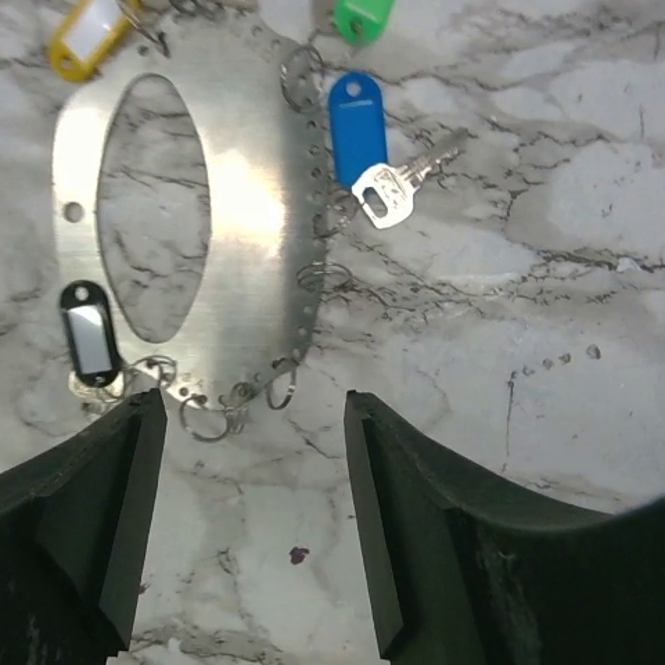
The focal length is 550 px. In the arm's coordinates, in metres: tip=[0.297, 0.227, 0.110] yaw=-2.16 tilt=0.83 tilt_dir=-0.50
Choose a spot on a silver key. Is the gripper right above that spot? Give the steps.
Silver key: at (394, 186)
Spot straight below the gripper: (282, 372)
Gap right in the image: about 0.048 m
Gap up in the image: about 0.078 m
Image right, in the arm's axes = (cos(yaw), sin(yaw)) = (cos(-2.16), sin(-2.16)) = (-0.556, -0.831)
Image up, in the arm's axes = (-sin(yaw), cos(yaw)) = (0.831, -0.556)
Move = gap right * image right + gap up * image up = 0.048 * (-0.556, -0.831) + 0.078 * (0.831, -0.556) = (0.038, -0.083) m
Goal = tip + move = (0.297, 0.227) + (0.038, -0.083) = (0.335, 0.144) m
Length of the move = sqrt(0.038^2 + (-0.083)^2) = 0.091 m
Lined up (within 0.02 m)? 0.091 >= 0.02, so no
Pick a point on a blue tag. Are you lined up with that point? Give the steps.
Blue tag: at (356, 97)
Spot straight below the gripper: (282, 372)
Gap right in the image: about 0.033 m
Gap up in the image: about 0.112 m
Image right, in the arm's axes = (cos(yaw), sin(yaw)) = (cos(-2.16), sin(-2.16)) = (-0.556, -0.831)
Image up, in the arm's axes = (-sin(yaw), cos(yaw)) = (0.831, -0.556)
Move = gap right * image right + gap up * image up = 0.033 * (-0.556, -0.831) + 0.112 * (0.831, -0.556) = (0.075, -0.090) m
Goal = tip + move = (0.297, 0.227) + (0.075, -0.090) = (0.372, 0.137) m
Length of the move = sqrt(0.075^2 + (-0.090)^2) = 0.117 m
Lined up (within 0.02 m)? 0.117 >= 0.02, so no
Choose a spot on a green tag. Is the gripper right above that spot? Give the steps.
Green tag: at (362, 21)
Spot straight below the gripper: (282, 372)
Gap right in the image: about 0.036 m
Gap up in the image: about 0.144 m
Image right, in the arm's axes = (cos(yaw), sin(yaw)) = (cos(-2.16), sin(-2.16)) = (-0.556, -0.831)
Image up, in the arm's axes = (-sin(yaw), cos(yaw)) = (0.831, -0.556)
Move = gap right * image right + gap up * image up = 0.036 * (-0.556, -0.831) + 0.144 * (0.831, -0.556) = (0.100, -0.110) m
Goal = tip + move = (0.297, 0.227) + (0.100, -0.110) = (0.397, 0.117) m
Length of the move = sqrt(0.100^2 + (-0.110)^2) = 0.149 m
Lined up (within 0.02 m)? 0.149 >= 0.02, so no
